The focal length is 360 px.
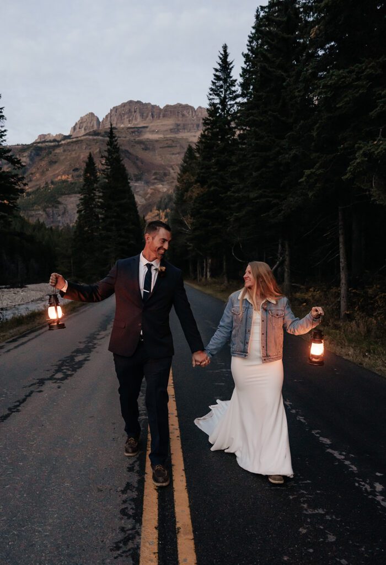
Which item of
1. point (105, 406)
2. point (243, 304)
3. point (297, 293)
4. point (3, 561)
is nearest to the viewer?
point (3, 561)

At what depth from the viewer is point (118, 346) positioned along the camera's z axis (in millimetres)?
3672

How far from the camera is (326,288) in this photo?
17.7 meters

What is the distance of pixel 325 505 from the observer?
125 inches

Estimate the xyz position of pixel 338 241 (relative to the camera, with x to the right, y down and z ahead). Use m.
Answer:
(7.90, -2.20, 19.78)

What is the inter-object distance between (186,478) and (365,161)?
7.61 meters

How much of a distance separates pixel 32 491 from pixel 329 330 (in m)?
9.88

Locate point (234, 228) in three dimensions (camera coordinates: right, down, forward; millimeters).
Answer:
(2460, -3209, 21500)

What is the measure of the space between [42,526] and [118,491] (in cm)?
69

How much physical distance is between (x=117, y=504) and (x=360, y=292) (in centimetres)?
1185

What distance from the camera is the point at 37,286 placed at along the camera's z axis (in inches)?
2151

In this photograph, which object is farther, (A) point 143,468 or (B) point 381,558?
(A) point 143,468

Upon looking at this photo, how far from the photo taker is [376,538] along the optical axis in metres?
2.76

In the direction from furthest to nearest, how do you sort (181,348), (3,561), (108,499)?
(181,348)
(108,499)
(3,561)

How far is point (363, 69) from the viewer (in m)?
8.43

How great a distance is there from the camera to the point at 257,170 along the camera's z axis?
57.2 feet

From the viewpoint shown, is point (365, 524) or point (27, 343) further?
point (27, 343)

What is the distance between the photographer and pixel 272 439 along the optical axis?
360 cm

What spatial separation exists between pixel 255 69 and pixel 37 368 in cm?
1685

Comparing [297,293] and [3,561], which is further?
[297,293]

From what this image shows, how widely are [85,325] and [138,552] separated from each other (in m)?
11.5

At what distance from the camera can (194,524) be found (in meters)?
2.88

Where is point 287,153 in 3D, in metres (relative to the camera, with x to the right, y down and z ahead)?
(3.82, -5.26, 14.80)
